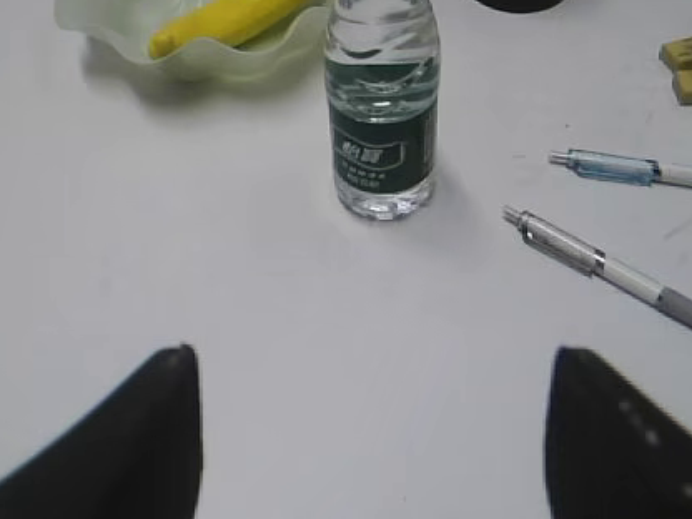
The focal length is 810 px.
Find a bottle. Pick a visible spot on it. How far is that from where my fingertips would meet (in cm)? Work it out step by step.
Where the fingertips would meet: at (368, 400), depth ≈ 12.0 cm
Bottle: at (383, 98), depth ≈ 39.1 cm
Ahead = object depth − fingertip depth = 39.1 − 12.0 = 27.1 cm
Right of the fingertips ≈ 1.2 cm
Down from the fingertips ≈ -7.3 cm
Total distance = √(ahead² + right² + down²) = √(27.1² + 1.2² + (-7.3)²) = 28.1 cm
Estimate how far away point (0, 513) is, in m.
0.076
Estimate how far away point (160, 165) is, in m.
0.494
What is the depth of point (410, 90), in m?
0.391
